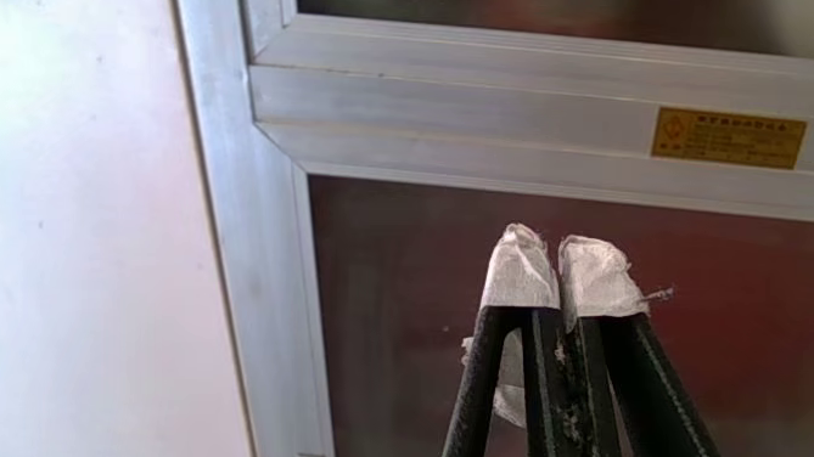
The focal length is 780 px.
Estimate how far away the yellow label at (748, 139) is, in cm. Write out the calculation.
True span ≈ 9.4 cm
Opposite edges: (655, 131), (801, 144)
Apparent span = sqrt((801 - 655)^2 + (144 - 131)^2) = 147 px
Distance = focal length * true span / apparent span = 780 * 9.4 / 147 = 49.9 cm
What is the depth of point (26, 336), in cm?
100.1
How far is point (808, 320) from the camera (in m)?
0.578
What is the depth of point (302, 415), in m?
0.697
